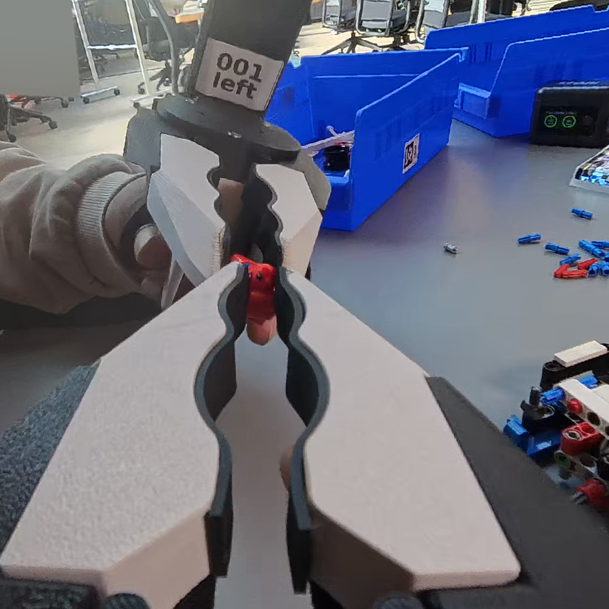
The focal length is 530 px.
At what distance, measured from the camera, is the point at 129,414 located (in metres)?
0.083

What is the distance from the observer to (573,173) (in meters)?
0.535

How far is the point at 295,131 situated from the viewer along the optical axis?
69.1cm

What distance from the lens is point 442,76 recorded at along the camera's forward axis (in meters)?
0.559

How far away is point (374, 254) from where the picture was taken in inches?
16.91

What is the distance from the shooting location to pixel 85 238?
12.24 inches

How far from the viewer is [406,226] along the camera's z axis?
1.531 ft

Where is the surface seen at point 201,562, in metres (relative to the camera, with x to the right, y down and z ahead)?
(-0.014, 0.035, 0.070)

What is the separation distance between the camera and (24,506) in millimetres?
68

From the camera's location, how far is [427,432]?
84 millimetres
